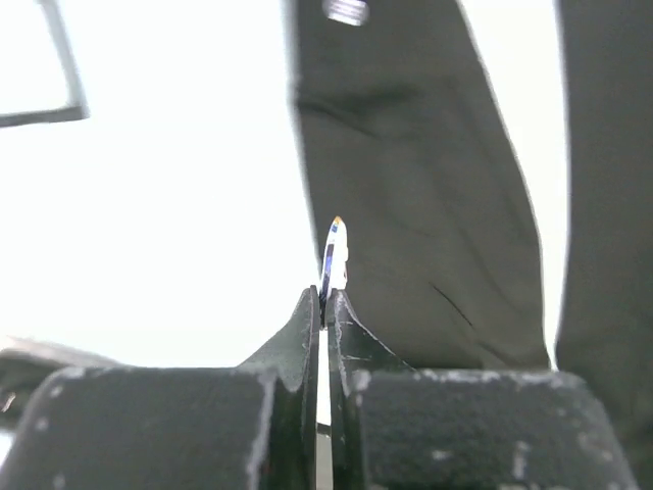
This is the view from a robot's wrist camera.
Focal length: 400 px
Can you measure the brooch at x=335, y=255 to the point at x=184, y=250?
14.0 cm
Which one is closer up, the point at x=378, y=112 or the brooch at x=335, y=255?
the brooch at x=335, y=255
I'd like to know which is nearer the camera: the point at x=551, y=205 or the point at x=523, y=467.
the point at x=523, y=467
